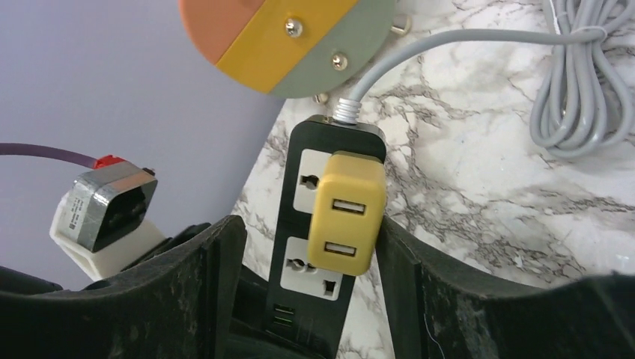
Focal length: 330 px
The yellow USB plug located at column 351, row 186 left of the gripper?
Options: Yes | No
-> No
